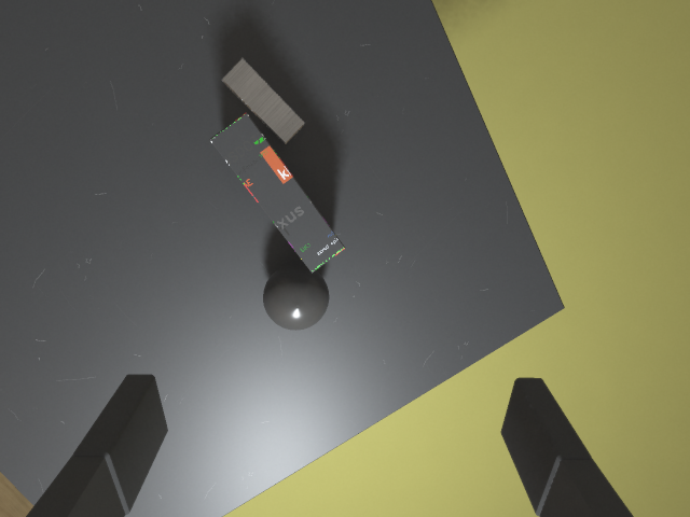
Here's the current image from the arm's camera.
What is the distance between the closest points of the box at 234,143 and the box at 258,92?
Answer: approx. 0.3 inches
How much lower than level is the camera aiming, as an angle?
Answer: approx. 76°
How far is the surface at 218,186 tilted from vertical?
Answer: approx. 90°
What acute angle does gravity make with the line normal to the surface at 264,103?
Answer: approx. 0°
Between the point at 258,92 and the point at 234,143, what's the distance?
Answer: approx. 3.1 inches
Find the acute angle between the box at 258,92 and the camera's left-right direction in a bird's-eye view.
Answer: approx. 45°
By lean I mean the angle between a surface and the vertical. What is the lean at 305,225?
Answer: approx. 90°
